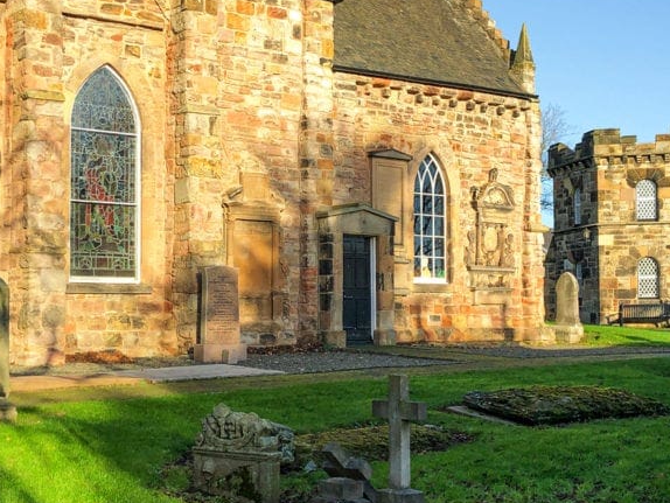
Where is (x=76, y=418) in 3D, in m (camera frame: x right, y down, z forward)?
(-3.04, 1.96, 11.70)

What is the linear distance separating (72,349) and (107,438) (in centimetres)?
861

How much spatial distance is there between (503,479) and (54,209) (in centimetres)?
1126

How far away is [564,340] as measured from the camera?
26.7m

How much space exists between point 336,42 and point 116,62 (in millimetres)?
6763

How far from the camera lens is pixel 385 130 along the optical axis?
2520 centimetres

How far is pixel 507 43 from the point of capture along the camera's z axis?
95.7 ft

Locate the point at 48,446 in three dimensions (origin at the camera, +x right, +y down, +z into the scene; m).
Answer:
(-2.94, 2.00, 10.22)

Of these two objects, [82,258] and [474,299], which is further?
[474,299]

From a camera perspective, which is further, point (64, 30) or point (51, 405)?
point (64, 30)

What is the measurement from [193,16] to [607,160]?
1276 inches

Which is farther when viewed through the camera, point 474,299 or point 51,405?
point 474,299

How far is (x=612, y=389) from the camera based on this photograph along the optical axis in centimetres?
1420

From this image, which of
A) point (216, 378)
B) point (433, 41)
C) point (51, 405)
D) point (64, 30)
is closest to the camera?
point (51, 405)

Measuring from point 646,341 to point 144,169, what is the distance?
1460 centimetres

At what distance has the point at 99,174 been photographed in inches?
784

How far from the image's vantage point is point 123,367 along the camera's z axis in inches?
717

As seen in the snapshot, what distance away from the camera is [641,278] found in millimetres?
47930

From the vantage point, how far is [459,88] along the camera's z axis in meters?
26.4

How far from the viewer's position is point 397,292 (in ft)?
82.3

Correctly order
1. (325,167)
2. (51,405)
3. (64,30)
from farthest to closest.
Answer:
(325,167) → (64,30) → (51,405)

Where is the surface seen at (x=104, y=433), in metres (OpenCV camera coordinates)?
(-2.55, 2.01, 11.02)

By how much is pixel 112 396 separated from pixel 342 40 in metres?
14.1
